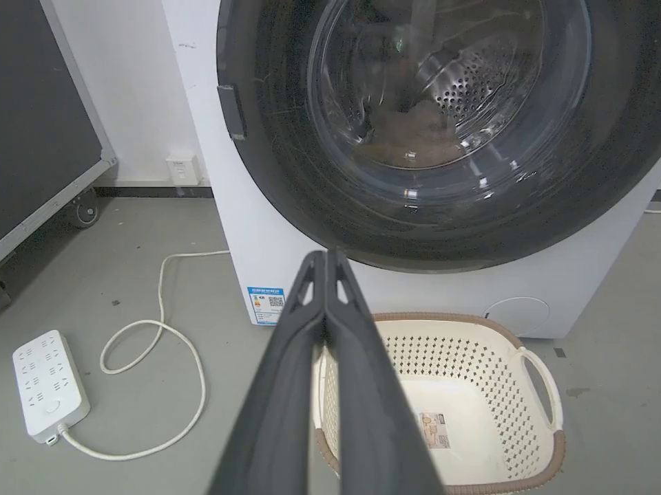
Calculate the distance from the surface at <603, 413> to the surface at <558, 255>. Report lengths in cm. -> 29.6
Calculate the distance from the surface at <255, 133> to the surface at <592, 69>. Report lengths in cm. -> 36.9
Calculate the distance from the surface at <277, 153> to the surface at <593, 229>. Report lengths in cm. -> 45.5
